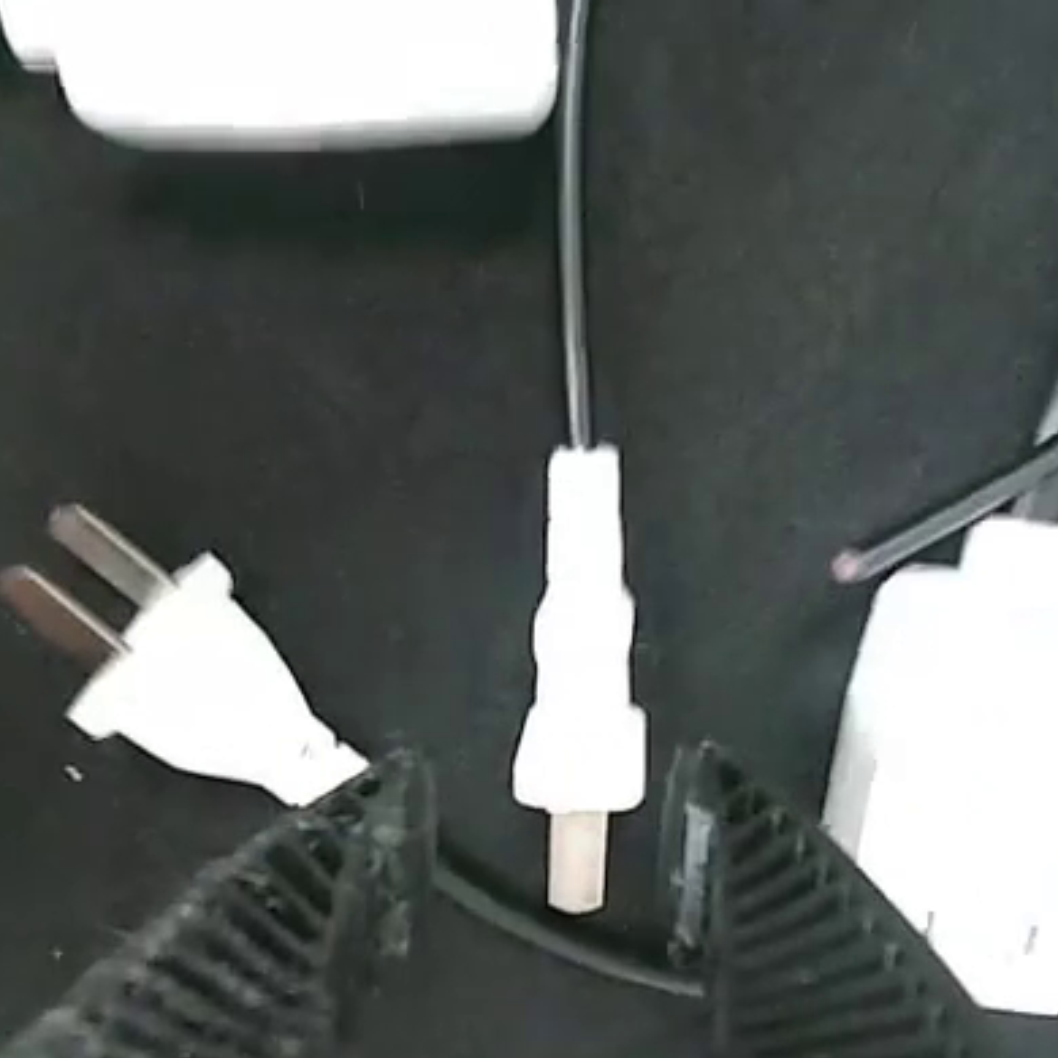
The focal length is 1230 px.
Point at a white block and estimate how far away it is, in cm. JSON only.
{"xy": [291, 69], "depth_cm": 12.1}
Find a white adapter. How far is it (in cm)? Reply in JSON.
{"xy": [999, 777], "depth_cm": 13.7}
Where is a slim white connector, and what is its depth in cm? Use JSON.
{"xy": [581, 668], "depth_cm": 13.9}
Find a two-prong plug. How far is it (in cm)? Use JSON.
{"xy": [183, 679], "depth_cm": 13.9}
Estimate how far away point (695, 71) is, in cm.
13.7
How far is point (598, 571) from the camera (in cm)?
14.0
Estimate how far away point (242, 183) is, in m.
0.139
